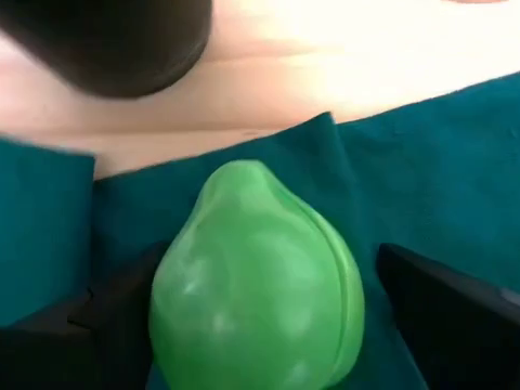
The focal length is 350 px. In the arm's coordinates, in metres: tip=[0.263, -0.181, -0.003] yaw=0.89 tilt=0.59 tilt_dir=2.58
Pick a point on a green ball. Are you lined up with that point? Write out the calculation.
Green ball: at (257, 293)
Where the gripper would land: (271, 257)
Offset right in the picture ≈ -0.003 m
Offset up in the picture ≈ -0.009 m
Picture right, in the arm's axes = (cos(yaw), sin(yaw)) = (cos(0.89), sin(0.89)) = (0.629, 0.777)
Picture up, in the arm's axes = (-sin(yaw), cos(yaw)) = (-0.777, 0.629)
Move = offset right × picture right + offset up × picture up = -0.003 × (0.629, 0.777) + (-0.009) × (-0.777, 0.629) = (0.005, -0.008) m
Target = tip + move = (0.263, -0.181) + (0.005, -0.008) = (0.268, -0.189) m
Distance to move = √(0.005² + (-0.008)²) = 0.009 m
Lined up (within 0.02 m)? 0.009 < 0.02, so yes
